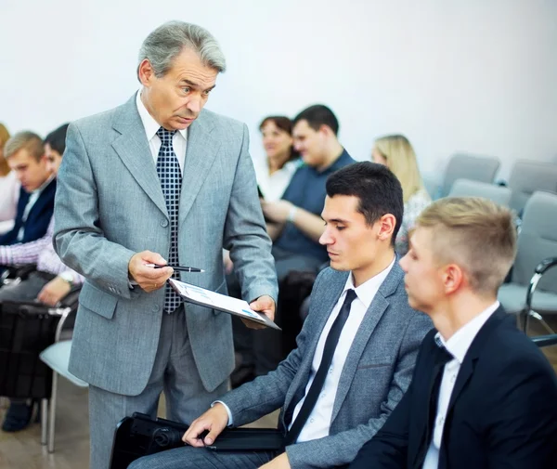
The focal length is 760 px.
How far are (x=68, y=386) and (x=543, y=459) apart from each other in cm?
309

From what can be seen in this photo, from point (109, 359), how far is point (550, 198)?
2.91 meters

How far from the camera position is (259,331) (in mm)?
3900

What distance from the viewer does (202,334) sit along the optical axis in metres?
2.05

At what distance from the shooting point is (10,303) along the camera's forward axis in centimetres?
322

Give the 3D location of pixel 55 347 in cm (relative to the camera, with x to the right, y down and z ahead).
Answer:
(-93, 47, 316)

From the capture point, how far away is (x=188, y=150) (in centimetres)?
201

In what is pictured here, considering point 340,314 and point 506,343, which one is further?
point 340,314

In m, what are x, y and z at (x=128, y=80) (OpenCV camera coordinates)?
(-0.86, -0.88, 4.36)

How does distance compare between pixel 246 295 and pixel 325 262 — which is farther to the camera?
pixel 325 262

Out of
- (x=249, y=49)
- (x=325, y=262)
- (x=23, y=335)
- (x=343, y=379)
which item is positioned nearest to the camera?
(x=343, y=379)

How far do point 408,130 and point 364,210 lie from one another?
162 inches

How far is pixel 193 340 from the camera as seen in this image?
2029 millimetres

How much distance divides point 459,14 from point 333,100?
141 centimetres

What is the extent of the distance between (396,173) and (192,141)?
2.59 m

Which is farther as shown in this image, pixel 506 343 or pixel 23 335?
pixel 23 335

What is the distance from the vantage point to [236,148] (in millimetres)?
2094

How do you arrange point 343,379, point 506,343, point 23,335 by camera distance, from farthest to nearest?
point 23,335
point 343,379
point 506,343

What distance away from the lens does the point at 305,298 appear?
3.75 meters

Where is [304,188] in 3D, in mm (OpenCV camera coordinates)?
(137, -244, 4090)

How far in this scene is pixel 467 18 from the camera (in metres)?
5.97

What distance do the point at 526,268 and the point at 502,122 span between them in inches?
102

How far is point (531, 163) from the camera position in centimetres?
579
